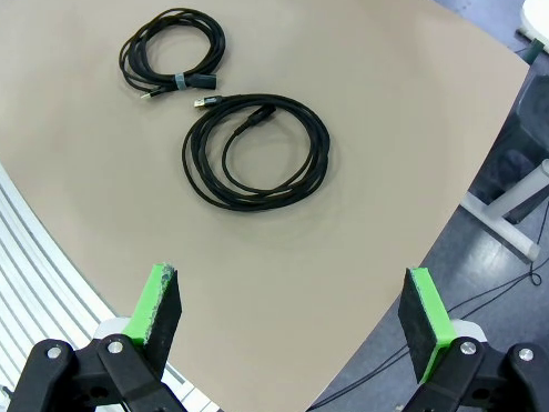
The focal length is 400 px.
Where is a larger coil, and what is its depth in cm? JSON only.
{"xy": [195, 162], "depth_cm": 44.9}
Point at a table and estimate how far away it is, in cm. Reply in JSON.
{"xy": [365, 52], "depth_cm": 51.3}
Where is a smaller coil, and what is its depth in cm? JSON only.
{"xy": [133, 54], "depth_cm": 51.1}
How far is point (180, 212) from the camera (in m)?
0.440
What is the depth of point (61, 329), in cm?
52.6
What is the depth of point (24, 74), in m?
0.537
